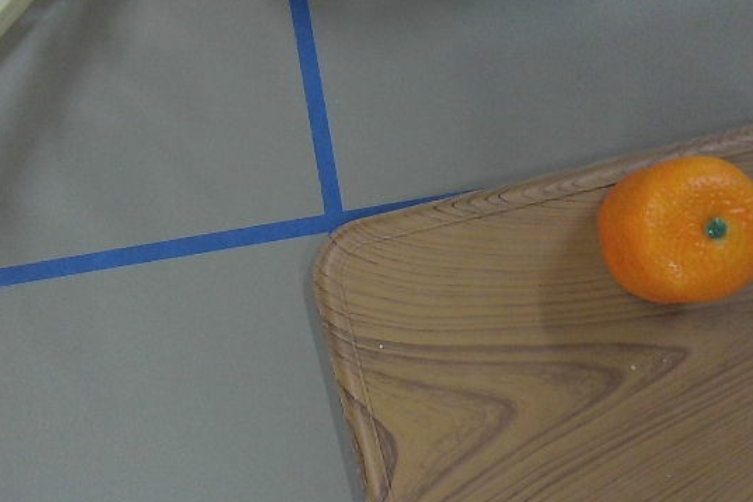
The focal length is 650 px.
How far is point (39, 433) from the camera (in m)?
0.35
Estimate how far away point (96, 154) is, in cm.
35.5
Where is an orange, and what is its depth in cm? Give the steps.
Pixel: (677, 218)
Edges: (675, 159), (675, 302)
Apparent span = 302 − 159 = 143 px
Physical span ≈ 6.6 cm
Depth = focal length × physical span / apparent span = 650 × 6.6 / 143 = 30.0 cm
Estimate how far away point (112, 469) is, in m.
0.35
